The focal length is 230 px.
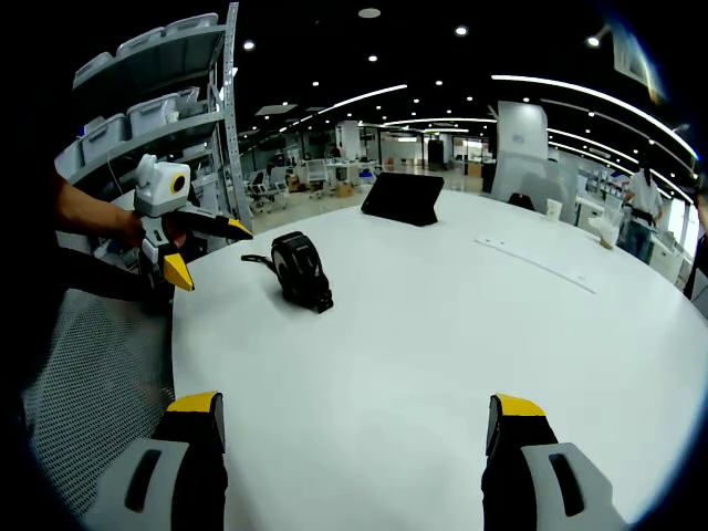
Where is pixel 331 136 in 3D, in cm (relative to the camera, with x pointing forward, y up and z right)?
(500.4, 359.4, -62.0)

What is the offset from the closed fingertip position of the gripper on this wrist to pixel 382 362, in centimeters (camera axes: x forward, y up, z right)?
(8.8, -1.5, 2.1)

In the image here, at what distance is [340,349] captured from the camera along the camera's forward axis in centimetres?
23.2

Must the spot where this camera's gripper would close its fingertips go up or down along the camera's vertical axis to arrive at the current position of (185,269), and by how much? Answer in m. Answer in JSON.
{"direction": "up", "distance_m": 0.074}

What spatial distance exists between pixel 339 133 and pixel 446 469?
6.087m

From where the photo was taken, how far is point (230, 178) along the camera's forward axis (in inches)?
34.54

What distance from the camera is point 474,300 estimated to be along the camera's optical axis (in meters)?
0.284

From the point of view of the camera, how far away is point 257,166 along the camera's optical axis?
486.4 centimetres

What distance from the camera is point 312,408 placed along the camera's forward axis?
173 mm

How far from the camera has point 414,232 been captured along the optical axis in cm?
50.0

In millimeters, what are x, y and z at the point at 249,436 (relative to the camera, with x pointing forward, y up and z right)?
(146, -126, -87)

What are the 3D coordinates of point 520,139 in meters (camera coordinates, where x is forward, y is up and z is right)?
(3.271, 2.908, 3.366)

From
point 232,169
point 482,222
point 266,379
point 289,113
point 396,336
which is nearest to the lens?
point 266,379

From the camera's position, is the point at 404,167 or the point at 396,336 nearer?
the point at 396,336

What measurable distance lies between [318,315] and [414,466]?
19.9 centimetres

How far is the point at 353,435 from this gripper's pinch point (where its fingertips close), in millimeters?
61

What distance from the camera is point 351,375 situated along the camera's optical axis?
0.202 meters

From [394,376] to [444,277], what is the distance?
19.3cm

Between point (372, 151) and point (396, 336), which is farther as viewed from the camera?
point (372, 151)

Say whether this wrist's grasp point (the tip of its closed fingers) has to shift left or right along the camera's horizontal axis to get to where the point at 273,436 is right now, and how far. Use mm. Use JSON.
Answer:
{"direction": "left", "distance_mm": 69}

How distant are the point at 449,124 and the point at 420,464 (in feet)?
20.756

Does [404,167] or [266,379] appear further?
[404,167]

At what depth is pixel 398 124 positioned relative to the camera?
4787mm

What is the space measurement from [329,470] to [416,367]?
12.1 cm

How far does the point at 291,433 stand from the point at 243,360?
102 mm

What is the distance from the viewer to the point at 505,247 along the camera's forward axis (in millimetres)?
424

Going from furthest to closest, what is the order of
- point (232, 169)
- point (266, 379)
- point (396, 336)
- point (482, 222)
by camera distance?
1. point (232, 169)
2. point (482, 222)
3. point (396, 336)
4. point (266, 379)
